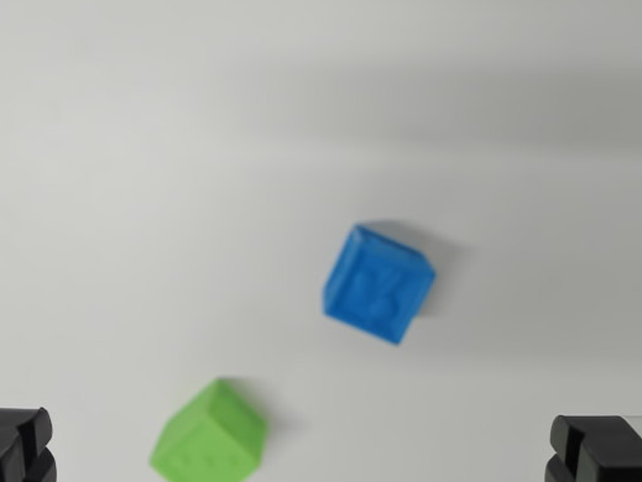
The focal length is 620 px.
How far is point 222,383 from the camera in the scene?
17.81 inches

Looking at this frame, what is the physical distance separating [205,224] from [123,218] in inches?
2.25

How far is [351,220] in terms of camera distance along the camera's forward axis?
43.4 cm

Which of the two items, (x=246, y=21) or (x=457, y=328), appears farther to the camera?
(x=457, y=328)

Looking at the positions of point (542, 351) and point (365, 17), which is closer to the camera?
point (365, 17)

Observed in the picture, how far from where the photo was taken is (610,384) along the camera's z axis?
46.2 centimetres

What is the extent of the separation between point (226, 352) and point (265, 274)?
6.6cm

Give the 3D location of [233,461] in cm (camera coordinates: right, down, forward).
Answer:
(-5.8, 14.6, 41.1)

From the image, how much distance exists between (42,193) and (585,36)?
0.37m

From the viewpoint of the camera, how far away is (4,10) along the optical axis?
0.41 meters

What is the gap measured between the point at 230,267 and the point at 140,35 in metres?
0.16

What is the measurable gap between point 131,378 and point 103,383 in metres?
0.02

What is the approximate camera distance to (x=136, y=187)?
1.407 ft

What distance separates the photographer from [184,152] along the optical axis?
1.393 ft

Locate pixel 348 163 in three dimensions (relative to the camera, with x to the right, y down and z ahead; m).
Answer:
(0.018, -0.052, 0.426)

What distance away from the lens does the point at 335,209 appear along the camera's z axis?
433mm

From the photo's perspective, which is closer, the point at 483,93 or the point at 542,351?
the point at 483,93

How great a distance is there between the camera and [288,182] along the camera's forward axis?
0.43 m

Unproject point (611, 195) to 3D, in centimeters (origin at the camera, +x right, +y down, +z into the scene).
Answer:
(19.8, -3.1, 43.3)

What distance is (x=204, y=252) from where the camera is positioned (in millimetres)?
438

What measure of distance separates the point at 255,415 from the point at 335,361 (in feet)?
0.24
